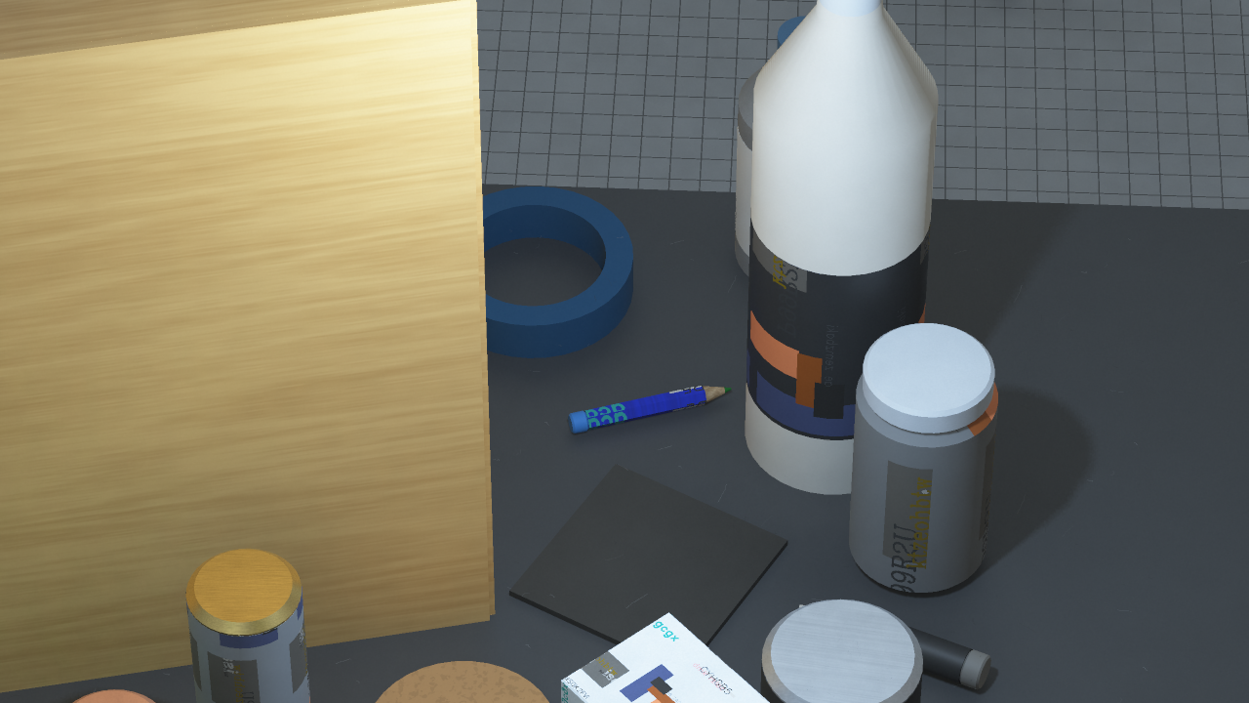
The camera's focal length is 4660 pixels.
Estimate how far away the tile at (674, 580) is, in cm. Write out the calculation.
Physical size ≈ 10.1 cm
Endpoints: (560, 529), (736, 608)
Apparent size = √((736 - 560)² + (608 - 529)²) = 193 px
Depth = focal length · physical size / apparent size = 4660 · 10.1 / 193 = 243.9 cm
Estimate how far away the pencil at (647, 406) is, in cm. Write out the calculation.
Physical size ≈ 8.7 cm
Endpoints: (568, 424), (729, 388)
Apparent size = √((729 - 568)² + (424 - 388)²) = 165 px
Depth = focal length · physical size / apparent size = 4660 · 8.7 / 165 = 245.7 cm
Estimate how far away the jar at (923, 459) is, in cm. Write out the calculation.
Physical size ≈ 13.9 cm
Endpoints: (917, 592), (930, 323)
Apparent size = √((930 - 917)² + (592 - 323)²) = 269 px
Depth = focal length · physical size / apparent size = 4660 · 13.9 / 269 = 240.8 cm
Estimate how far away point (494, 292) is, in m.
2.455
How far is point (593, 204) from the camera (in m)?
2.467
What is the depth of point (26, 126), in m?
2.008
